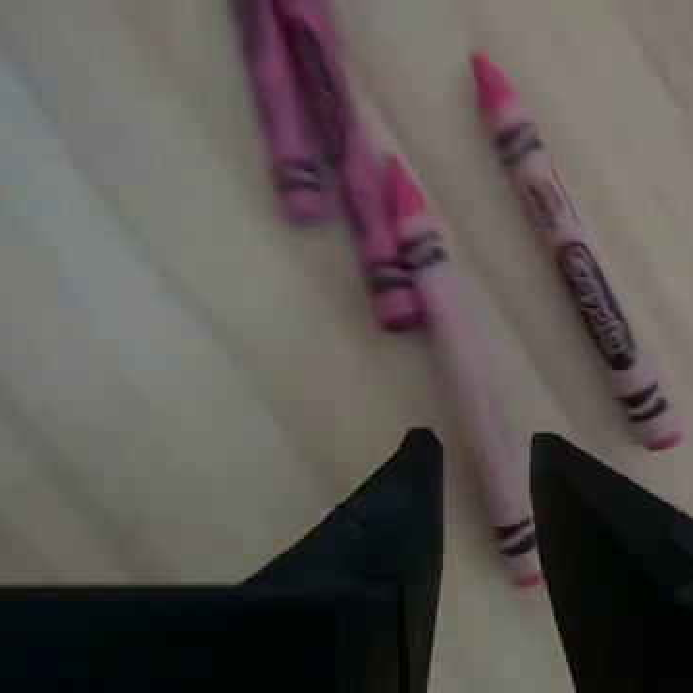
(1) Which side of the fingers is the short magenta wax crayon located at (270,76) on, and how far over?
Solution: That's 1.6 in left.
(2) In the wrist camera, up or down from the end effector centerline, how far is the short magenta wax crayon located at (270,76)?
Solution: About 2.5 in up.
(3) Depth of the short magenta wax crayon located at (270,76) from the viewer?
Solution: Maybe 4.7 in.
